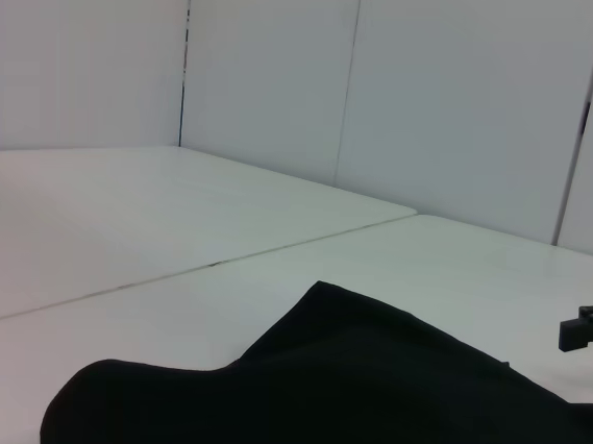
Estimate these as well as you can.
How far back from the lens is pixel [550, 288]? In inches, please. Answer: Pixel [550, 288] sits about 27.6 inches away.
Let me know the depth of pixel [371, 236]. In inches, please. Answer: Estimated at 32.5 inches.
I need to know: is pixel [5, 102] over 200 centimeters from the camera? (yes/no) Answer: no
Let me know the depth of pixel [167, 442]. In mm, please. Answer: 314 millimeters or so.
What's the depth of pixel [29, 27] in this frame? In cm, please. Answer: 100.6 centimeters, roughly.
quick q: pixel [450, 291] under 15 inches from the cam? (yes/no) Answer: no
